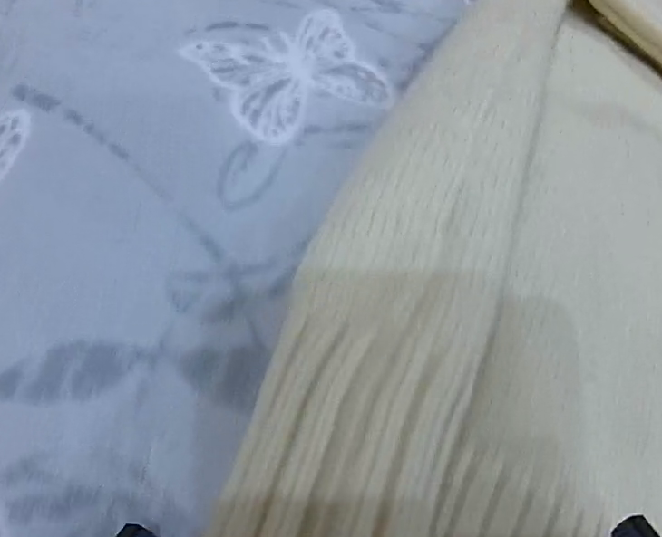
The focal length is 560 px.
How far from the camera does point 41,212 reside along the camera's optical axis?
134 millimetres

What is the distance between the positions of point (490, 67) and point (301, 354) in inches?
5.07

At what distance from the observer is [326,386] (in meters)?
0.11

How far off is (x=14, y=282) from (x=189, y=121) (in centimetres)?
6.9

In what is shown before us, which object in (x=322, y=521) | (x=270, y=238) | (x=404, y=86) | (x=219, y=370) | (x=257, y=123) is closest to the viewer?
(x=322, y=521)

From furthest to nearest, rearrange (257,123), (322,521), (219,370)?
(257,123)
(219,370)
(322,521)

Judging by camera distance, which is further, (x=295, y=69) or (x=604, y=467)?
(x=295, y=69)

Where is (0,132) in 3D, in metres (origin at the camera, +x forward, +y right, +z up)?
(0.144, -0.099, 0.045)

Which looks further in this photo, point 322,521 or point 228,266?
point 228,266

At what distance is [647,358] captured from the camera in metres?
0.15

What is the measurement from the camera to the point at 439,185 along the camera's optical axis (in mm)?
140

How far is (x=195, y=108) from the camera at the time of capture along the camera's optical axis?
0.538 ft

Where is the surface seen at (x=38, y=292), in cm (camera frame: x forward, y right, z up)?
(12.3, -7.1, -0.3)

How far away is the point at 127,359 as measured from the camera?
12.0cm

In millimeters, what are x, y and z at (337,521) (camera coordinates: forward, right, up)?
(90, 1, -43)

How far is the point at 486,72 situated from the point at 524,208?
2.07 inches

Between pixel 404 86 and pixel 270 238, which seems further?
pixel 404 86

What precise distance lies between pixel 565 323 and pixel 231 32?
0.487 ft

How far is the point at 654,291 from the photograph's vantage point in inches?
6.42

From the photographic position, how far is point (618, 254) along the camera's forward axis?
167mm

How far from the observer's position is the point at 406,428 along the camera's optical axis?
0.332 ft

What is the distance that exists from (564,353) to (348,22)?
0.487ft

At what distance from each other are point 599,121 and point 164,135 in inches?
6.49
